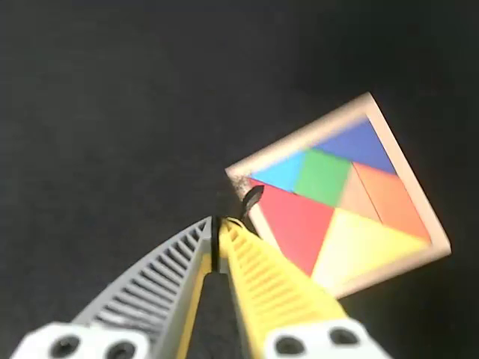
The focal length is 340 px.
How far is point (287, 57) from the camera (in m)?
0.26
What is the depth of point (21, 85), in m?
0.30
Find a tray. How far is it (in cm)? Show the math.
Pixel: (299, 138)
Opposite edges: (297, 131), (378, 282)
Span in pixels = sqrt((378 - 297)^2 + (282 - 131)^2) = 171 px
Real span: about 12.7 cm
Depth = focal length * real span / span in pixels = 340 * 12.7 / 171 = 25.3 cm
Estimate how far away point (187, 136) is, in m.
0.28
